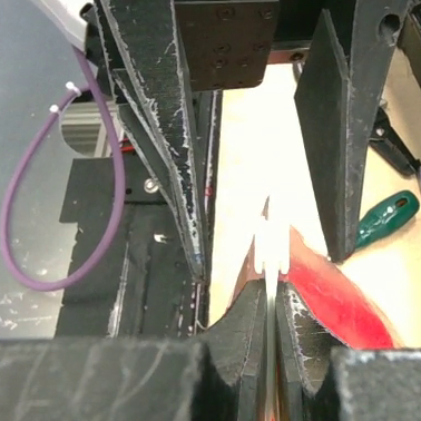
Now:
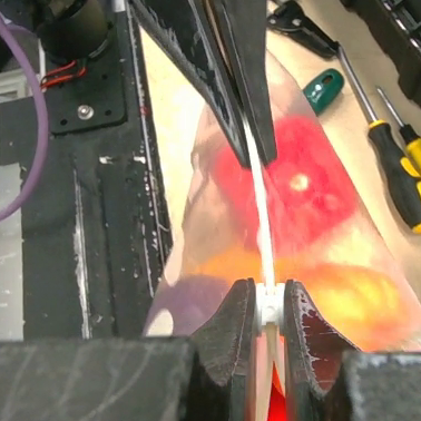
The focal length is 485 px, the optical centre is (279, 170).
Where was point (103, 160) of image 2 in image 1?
[157, 238]
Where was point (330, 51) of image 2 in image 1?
[409, 169]
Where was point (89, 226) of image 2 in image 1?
[128, 305]
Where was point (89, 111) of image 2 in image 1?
[155, 186]
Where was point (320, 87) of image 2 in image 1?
[392, 209]
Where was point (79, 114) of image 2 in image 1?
[145, 186]
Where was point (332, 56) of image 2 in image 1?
[411, 174]
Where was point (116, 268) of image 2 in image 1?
hidden
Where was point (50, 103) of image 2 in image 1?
[121, 169]
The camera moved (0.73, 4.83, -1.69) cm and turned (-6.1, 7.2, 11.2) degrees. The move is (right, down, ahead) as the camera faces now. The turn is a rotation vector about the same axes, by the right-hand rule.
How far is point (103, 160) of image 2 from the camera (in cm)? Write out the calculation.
Match in image 1: (157, 238)
Lens distortion: small
With the camera's turn undone = (157, 238) rotated by (6.1, -7.2, -11.2) degrees = (103, 217)
Shift in y = 217 − 160 = 57 px
Pixels from centre = 217 − 170 = 47 px
Depth = (focal length × move down − pixels from centre × move ahead) / shift = (485 × 4.83 − 47 × (-1.69)) / 57 = (2342.55 − (-79.43)) / 57 = 2421.98 / 57 = 42.5 cm
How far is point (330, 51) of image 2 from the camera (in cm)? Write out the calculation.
Match in image 1: (409, 169)
Lens distortion: small
With the camera's turn undone = (409, 169) rotated by (6.1, -7.2, -11.2) degrees = (339, 99)
Shift in y = 99 − 51 = 48 px
Pixels from centre = 99 − 170 = -71 px
Depth = (focal length × move down − pixels from centre × move ahead) / shift = (485 × 4.83 − (-71) × (-1.69)) / 48 = (2342.55 − 119.99) / 48 = 2222.56 / 48 = 46.3 cm
